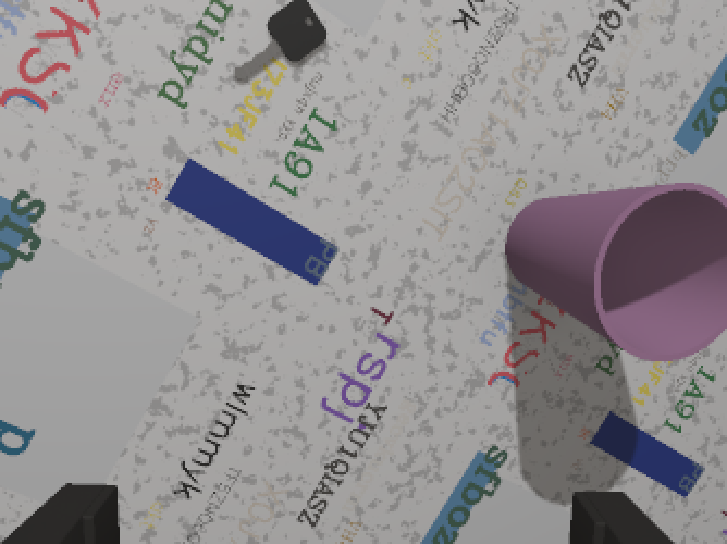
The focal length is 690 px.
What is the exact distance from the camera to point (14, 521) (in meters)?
0.352

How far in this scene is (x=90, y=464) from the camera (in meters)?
0.357

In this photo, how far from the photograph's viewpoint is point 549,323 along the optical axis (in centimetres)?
40.7

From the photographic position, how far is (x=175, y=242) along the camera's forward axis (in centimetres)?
35.1

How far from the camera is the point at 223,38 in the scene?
0.342 metres

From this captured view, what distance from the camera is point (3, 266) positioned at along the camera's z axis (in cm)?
33.4

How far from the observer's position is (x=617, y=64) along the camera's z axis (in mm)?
391

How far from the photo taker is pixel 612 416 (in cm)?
42.7
